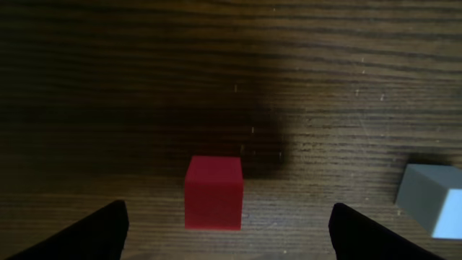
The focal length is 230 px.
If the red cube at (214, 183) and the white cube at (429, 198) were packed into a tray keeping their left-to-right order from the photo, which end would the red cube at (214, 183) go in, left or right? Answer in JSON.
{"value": "left"}
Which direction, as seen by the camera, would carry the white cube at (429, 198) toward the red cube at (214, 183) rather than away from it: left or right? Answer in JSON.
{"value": "left"}
